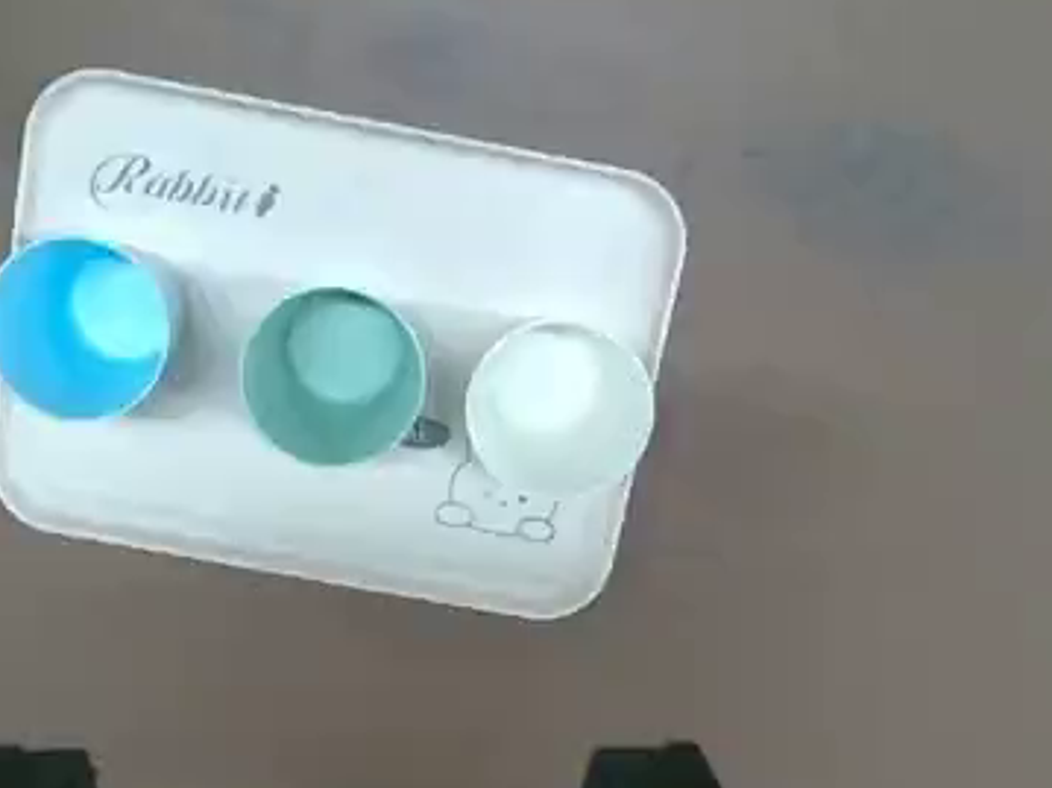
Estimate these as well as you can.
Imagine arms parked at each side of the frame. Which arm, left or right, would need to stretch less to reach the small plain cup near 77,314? Left
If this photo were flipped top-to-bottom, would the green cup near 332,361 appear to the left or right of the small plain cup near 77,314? Right
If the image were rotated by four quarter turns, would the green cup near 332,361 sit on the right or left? Left
